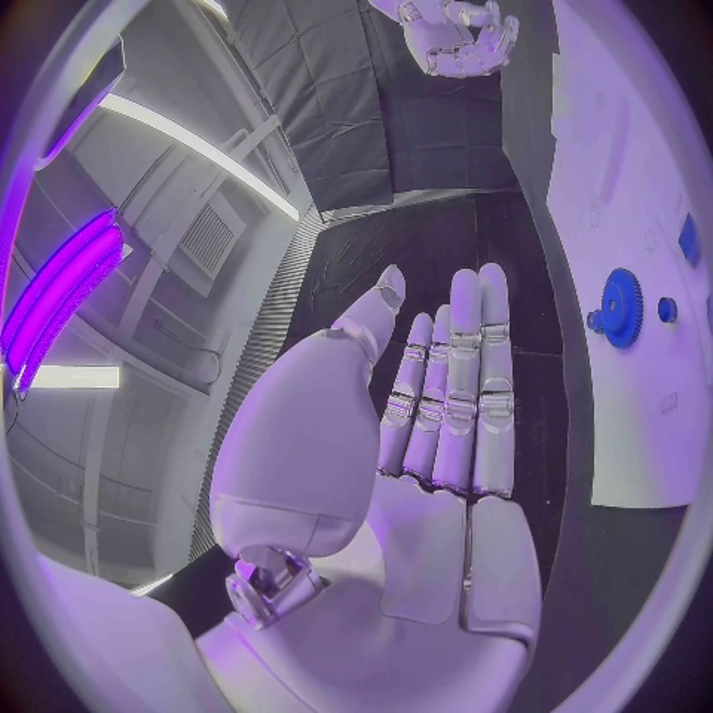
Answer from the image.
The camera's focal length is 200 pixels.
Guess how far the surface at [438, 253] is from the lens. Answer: About 86.9 centimeters
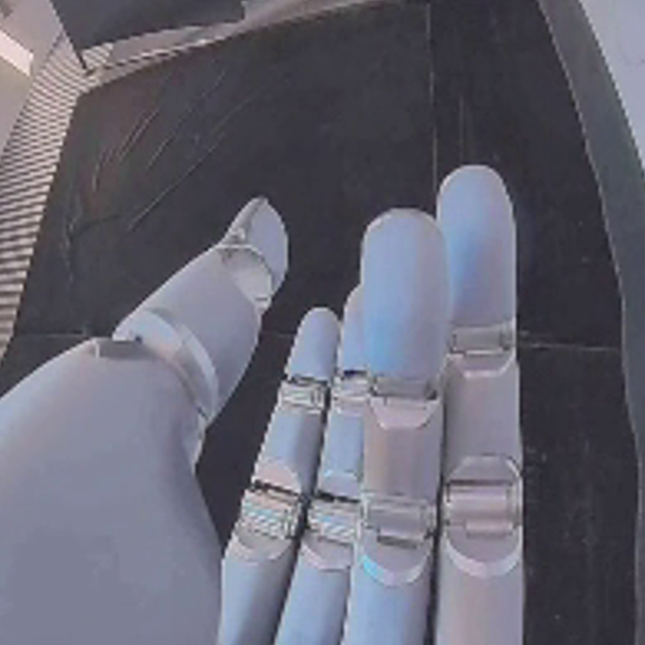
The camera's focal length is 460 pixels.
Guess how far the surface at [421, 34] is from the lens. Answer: About 103.8 centimeters
